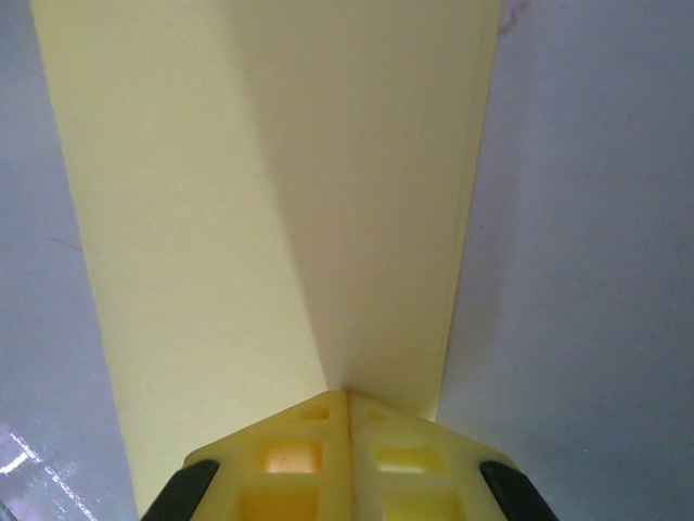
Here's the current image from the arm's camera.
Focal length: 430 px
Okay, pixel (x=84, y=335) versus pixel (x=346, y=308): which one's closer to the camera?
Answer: pixel (x=346, y=308)
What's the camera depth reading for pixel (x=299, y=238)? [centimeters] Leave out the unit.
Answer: 8.2
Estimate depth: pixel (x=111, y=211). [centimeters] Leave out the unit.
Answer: 10.8
